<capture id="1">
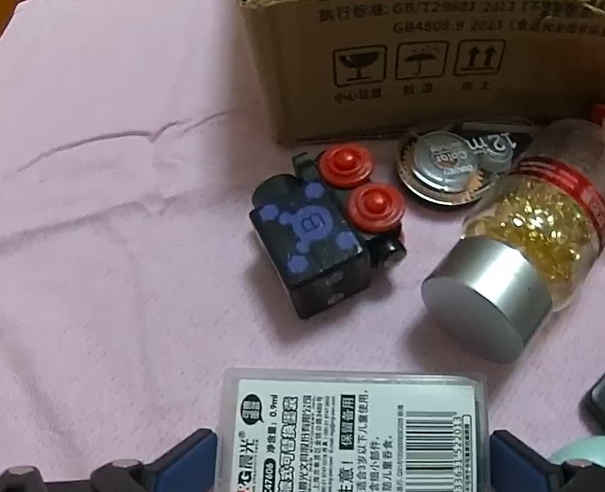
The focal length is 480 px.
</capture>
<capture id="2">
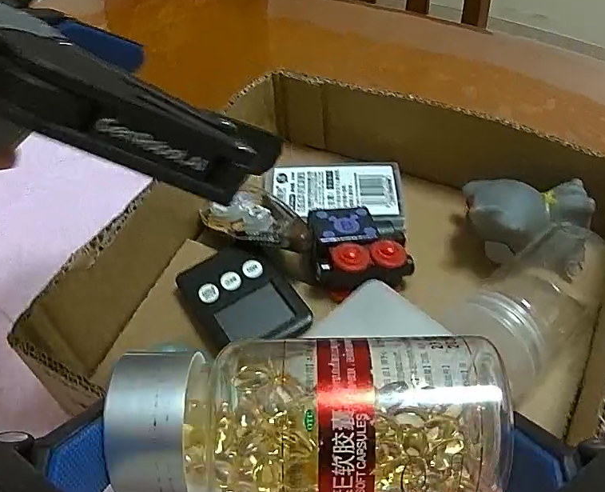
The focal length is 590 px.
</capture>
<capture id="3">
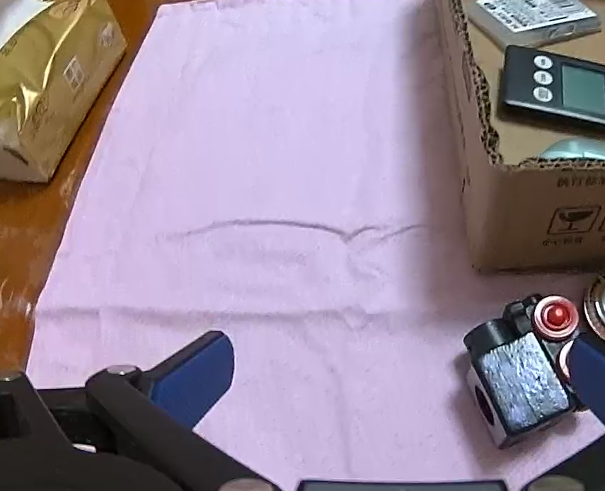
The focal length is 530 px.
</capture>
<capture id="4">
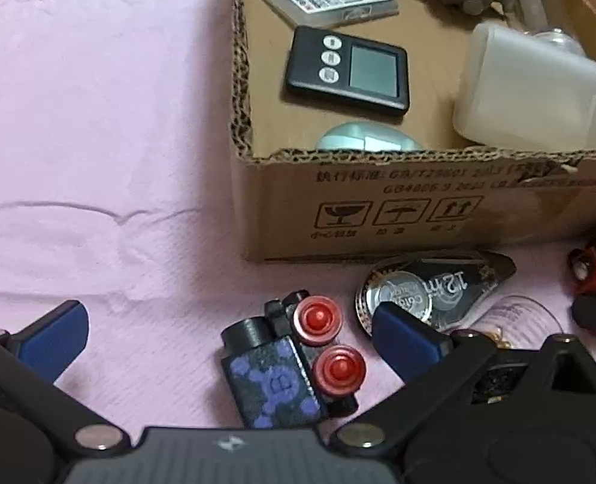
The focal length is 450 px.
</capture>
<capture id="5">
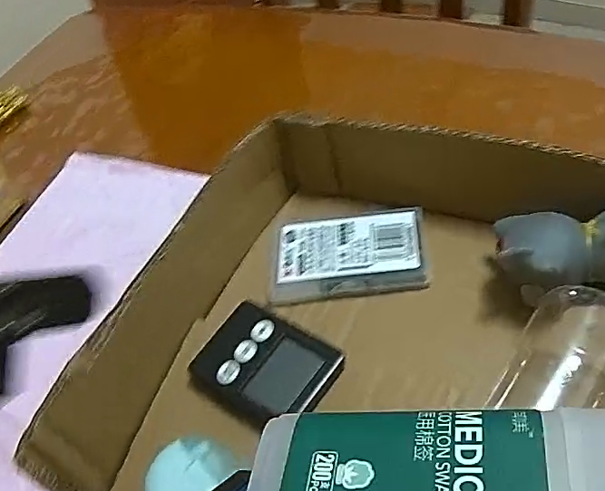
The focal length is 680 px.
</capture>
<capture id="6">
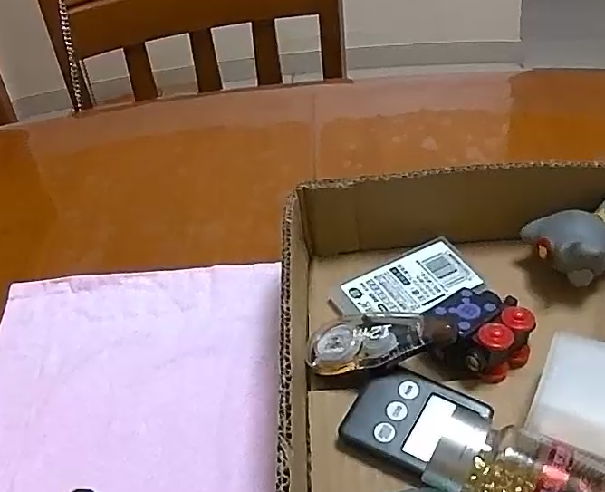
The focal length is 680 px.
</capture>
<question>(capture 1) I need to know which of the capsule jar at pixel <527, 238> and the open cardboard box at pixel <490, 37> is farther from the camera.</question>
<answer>The open cardboard box is further.</answer>
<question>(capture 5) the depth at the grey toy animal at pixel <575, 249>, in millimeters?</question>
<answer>The depth is 304 mm.</answer>
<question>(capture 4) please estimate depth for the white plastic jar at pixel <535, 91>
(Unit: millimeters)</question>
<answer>I'd say 195 mm.</answer>
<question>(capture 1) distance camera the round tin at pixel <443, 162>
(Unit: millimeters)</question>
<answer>It's about 186 mm away.</answer>
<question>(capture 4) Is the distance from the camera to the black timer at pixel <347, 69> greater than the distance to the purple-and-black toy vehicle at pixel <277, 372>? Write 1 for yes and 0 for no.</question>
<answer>1</answer>
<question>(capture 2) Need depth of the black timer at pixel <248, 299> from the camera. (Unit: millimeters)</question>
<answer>Maybe 316 mm.</answer>
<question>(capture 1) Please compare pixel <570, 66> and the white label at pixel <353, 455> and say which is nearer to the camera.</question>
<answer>Should be the white label at pixel <353, 455>.</answer>
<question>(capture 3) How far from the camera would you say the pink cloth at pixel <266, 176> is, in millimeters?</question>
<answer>Maybe 281 mm.</answer>
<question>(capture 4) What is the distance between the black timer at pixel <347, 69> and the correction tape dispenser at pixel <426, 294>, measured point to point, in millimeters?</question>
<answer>Approximately 126 mm.</answer>
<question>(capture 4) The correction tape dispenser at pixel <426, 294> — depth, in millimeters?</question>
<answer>191 mm.</answer>
